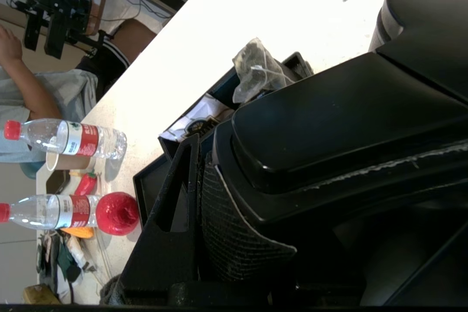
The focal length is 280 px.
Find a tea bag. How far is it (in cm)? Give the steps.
Position in the image: (257, 69)
Edge pixels: (233, 101), (274, 58)
Apparent size = √((274 - 233)² + (101 - 58)²) = 59 px
Real size ≈ 5.1 cm
Distance from the camera = focal length × real size / apparent size = 280 × 5.1 / 59 = 24.2 cm
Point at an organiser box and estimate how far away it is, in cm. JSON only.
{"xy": [203, 125], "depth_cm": 32.4}
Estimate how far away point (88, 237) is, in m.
0.65
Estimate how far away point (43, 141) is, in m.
0.50
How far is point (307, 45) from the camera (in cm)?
32.3
